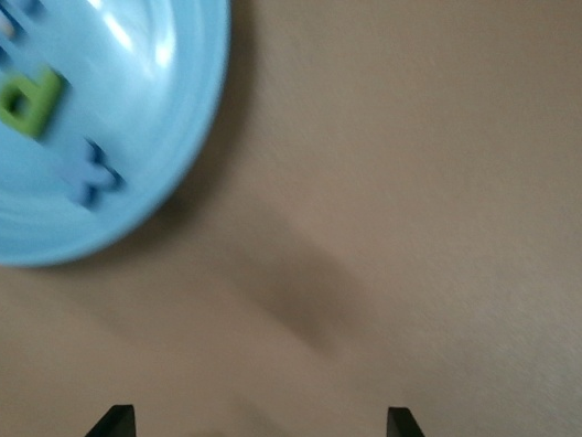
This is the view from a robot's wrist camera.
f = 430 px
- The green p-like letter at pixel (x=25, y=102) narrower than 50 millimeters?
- Yes.
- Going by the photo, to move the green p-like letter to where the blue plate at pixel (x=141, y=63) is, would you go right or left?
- Right.
